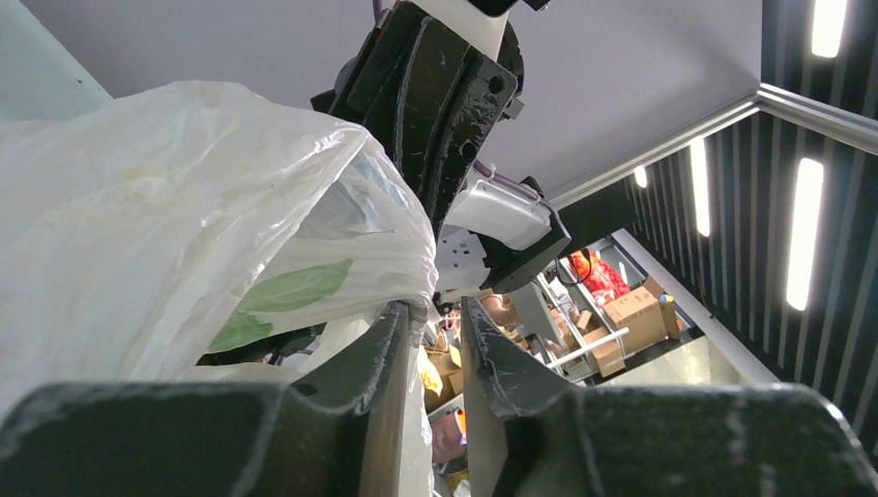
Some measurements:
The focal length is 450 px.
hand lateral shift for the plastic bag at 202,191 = left 6.7 centimeters
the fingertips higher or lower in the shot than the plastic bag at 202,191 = lower
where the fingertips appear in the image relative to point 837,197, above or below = below
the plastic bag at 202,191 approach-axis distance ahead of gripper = 1.3 centimeters
